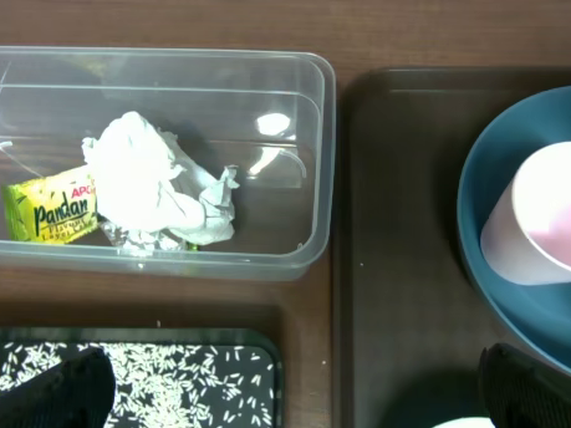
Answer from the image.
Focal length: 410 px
Input: What side-to-side motion aligns the claw with the yellow-green wrapper? (Unit: inches) Return JSON. Positive means right.
Output: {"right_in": -7.3}
Input: how far from the black tray at (416,322) are the gripper tips right now
(Unit: inches) Return JSON.
Output: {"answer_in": 8.2}
Input: Robot, is the white tissue under 10 inches from your finger tips? Return JSON.
Output: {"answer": true}
